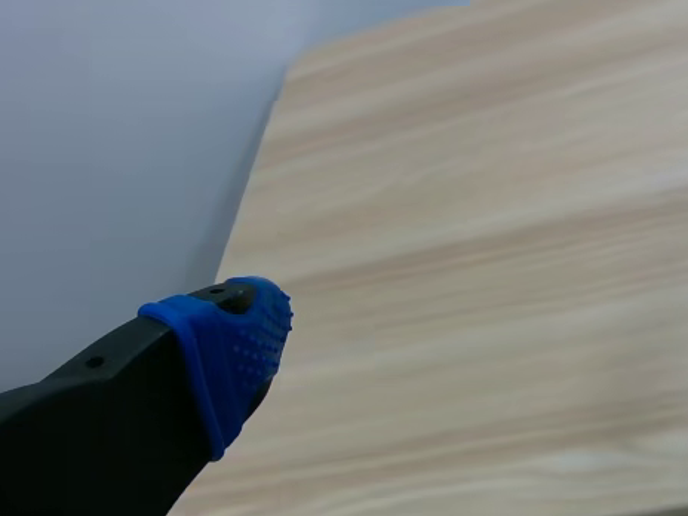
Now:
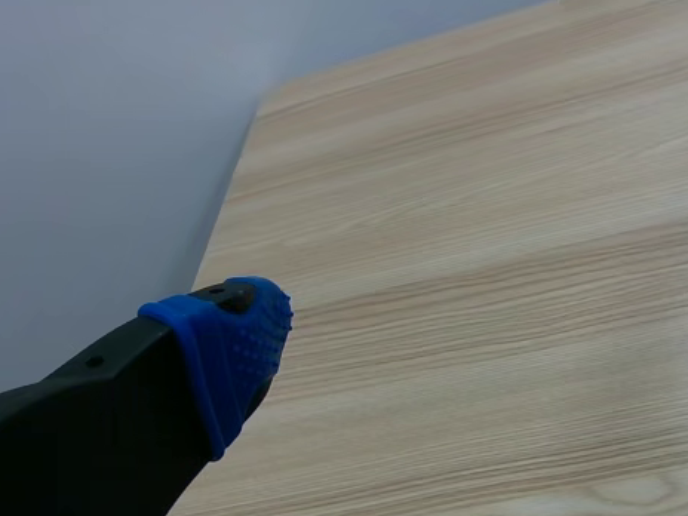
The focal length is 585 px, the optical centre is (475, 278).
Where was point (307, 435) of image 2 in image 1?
[341, 392]
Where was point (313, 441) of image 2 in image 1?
[347, 398]
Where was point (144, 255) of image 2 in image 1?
[174, 221]
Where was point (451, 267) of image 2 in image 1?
[481, 229]
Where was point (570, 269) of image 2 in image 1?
[602, 229]
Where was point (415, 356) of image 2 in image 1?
[447, 316]
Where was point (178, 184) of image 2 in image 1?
[206, 151]
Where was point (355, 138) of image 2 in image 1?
[382, 103]
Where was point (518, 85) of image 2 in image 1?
[547, 47]
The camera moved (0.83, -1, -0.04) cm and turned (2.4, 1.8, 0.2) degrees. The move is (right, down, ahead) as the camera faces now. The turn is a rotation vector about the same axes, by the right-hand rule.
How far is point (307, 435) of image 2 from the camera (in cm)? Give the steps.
Match in image 1: (341, 392)
Lens distortion: small
Without the rotation = (341, 392) rotated by (-2.4, -1.8, -0.2) degrees = (321, 419)
Parallax in y = 419 - 435 = -16 px
Pixels from centre = 419 - 278 = 141 px
Depth = (focal length · move down - pixels from centre · move ahead) / parallax = (585 · (-1) - 141 · (-0.04)) / (-16) = (-585 - (-5.64)) / (-16) = -579.36 / (-16) = 36.2 cm
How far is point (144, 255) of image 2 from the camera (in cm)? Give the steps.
Match in image 1: (174, 221)
Lens distortion: small
Without the rotation = (174, 221) rotated by (-2.4, -1.8, -0.2) degrees = (151, 246)
Parallax in y = 246 - 255 = -9 px, too small to triangulate
Depth ≈ 60.7 cm
